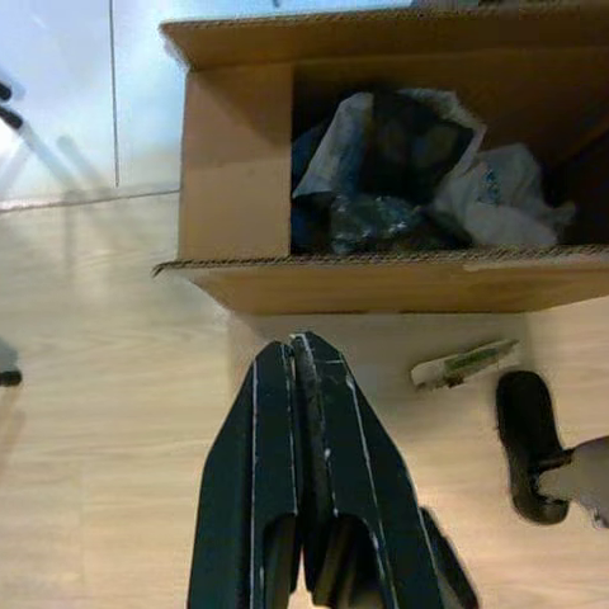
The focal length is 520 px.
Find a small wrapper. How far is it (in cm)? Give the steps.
Location: (464, 363)
Opposite edges: (414, 381), (518, 350)
Apparent size = √((518 − 414)² + (381 − 350)²) = 109 px
Physical size ≈ 14.0 cm
Depth = focal length × physical size ÷ apparent size = 520 × 14.0 ÷ 109 = 66.8 cm
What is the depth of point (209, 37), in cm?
35.5
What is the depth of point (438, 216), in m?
0.387
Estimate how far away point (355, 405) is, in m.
0.077
